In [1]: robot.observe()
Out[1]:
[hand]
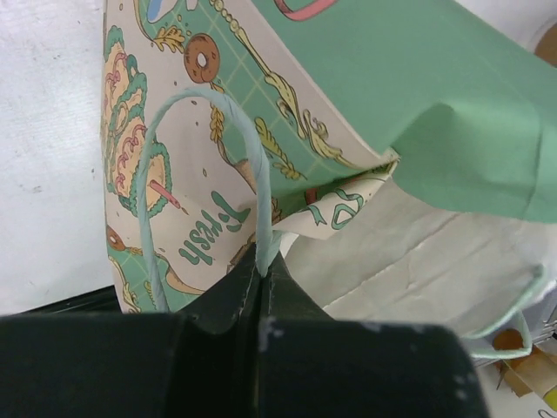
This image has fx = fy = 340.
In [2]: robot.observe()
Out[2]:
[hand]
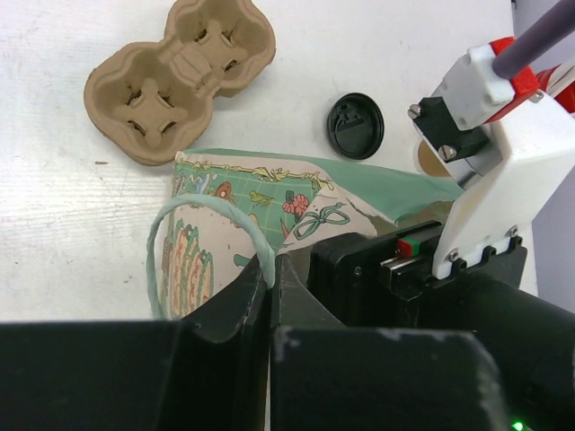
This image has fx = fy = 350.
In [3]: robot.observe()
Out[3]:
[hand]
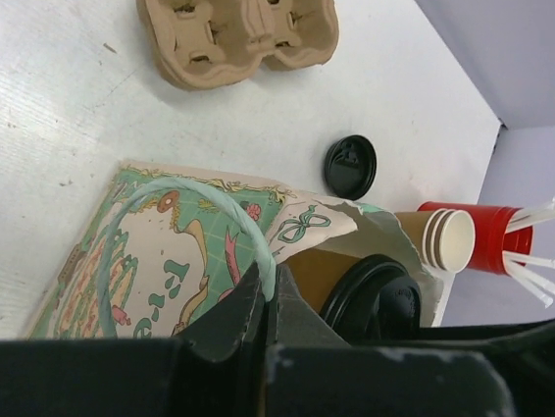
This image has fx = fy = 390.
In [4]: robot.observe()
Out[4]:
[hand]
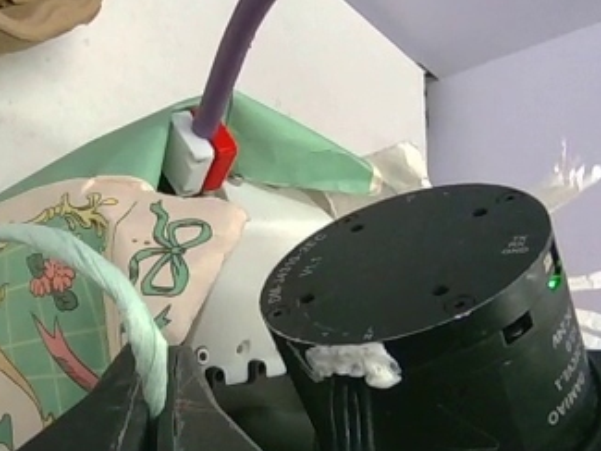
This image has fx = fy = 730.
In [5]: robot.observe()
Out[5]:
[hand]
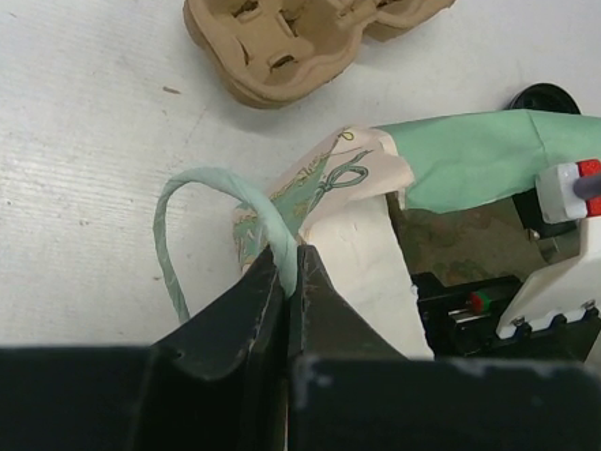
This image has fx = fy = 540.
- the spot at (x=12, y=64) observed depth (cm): 34.5
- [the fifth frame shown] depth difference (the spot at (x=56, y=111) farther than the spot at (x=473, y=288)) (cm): 13.5
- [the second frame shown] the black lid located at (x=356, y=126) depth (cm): 50.2
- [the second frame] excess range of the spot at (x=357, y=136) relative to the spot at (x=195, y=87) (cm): 14.2
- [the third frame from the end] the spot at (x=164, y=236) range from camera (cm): 22.6
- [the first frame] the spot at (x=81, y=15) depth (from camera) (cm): 26.1
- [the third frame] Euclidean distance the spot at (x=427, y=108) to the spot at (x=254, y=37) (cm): 39.6
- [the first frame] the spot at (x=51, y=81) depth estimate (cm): 27.8
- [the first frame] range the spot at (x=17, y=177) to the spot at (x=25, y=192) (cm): 1.6
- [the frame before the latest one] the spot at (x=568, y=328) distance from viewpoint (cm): 14.1
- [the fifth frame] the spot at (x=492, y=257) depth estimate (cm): 22.4
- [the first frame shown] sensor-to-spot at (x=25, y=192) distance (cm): 31.8
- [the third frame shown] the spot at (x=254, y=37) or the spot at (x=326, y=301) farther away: spot at (x=254, y=37)
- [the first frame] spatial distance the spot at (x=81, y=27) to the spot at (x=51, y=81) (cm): 5.1
